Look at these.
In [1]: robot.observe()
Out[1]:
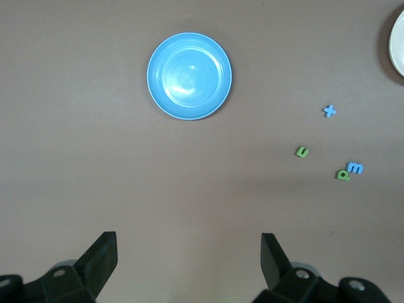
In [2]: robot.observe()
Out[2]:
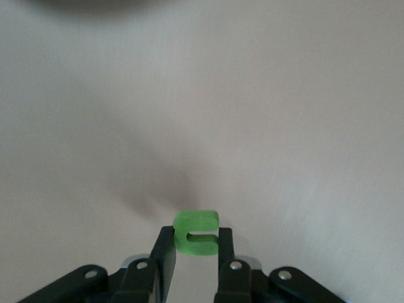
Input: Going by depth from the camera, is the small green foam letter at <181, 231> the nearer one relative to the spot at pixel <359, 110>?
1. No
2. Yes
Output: 2. Yes
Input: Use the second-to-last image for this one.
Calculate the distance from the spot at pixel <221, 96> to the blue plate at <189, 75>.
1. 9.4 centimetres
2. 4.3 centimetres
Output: 1. 9.4 centimetres
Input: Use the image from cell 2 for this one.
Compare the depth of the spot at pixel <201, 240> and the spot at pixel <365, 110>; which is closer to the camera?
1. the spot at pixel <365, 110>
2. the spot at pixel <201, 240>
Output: 2. the spot at pixel <201, 240>
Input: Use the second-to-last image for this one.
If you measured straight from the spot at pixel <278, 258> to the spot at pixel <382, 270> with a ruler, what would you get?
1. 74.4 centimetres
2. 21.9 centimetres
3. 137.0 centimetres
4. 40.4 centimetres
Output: 1. 74.4 centimetres
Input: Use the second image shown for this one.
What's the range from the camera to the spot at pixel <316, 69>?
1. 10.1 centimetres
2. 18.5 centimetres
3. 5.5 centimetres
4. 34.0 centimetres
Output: 2. 18.5 centimetres
